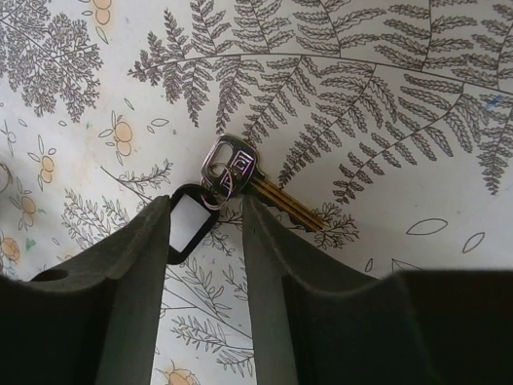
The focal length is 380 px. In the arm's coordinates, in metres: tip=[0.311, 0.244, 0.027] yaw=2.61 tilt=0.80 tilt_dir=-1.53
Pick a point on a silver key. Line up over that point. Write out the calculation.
Silver key: pixel (237, 169)
Going straight down, the gripper lands at: (220, 195)
Offset right in the image ≈ 0.008 m
Offset up in the image ≈ 0.013 m
Image right, in the arm's axes = (cos(yaw), sin(yaw)) = (cos(2.61), sin(2.61)) = (-0.862, 0.507)
Image up, in the arm's axes = (-sin(yaw), cos(yaw)) = (-0.507, -0.862)
Move = offset right · image right + offset up · image up = 0.008 · (-0.862, 0.507) + 0.013 · (-0.507, -0.862) = (-0.013, -0.007) m
Goal = tip + move = (0.311, 0.244) + (-0.013, -0.007) = (0.298, 0.237) m
Length of the move = √((-0.013)² + (-0.007)²) = 0.015 m
Lined up already (within 0.02 m)? 0.015 < 0.02, so yes
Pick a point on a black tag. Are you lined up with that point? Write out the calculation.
Black tag: pixel (189, 225)
Going straight down, the gripper lands at: (220, 195)
Offset right in the image ≈ -0.016 m
Offset up in the image ≈ -0.018 m
Image right, in the arm's axes = (cos(yaw), sin(yaw)) = (cos(2.61), sin(2.61)) = (-0.862, 0.507)
Image up, in the arm's axes = (-sin(yaw), cos(yaw)) = (-0.507, -0.862)
Move = offset right · image right + offset up · image up = -0.016 · (-0.862, 0.507) + (-0.018) · (-0.507, -0.862) = (0.023, 0.007) m
Goal = tip + move = (0.311, 0.244) + (0.023, 0.007) = (0.334, 0.251) m
Length of the move = √(0.023² + 0.007²) = 0.024 m
Lined up (within 0.02 m)? 0.024 ≥ 0.02, so no
